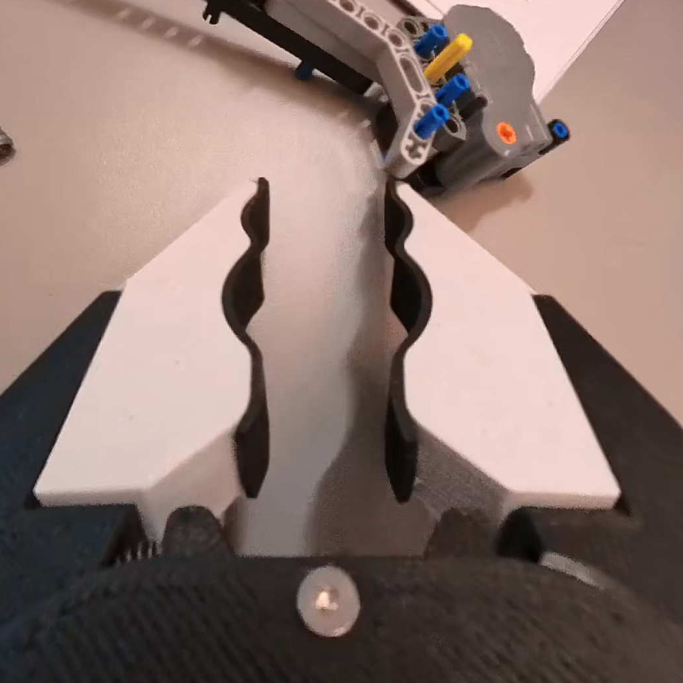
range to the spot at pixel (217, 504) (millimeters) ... 79
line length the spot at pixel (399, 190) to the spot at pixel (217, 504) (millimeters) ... 77
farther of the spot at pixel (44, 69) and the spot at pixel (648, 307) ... spot at pixel (648, 307)
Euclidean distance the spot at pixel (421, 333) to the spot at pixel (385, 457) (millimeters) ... 70
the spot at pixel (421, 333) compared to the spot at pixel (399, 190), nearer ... spot at pixel (421, 333)
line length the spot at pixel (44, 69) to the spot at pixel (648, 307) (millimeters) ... 199
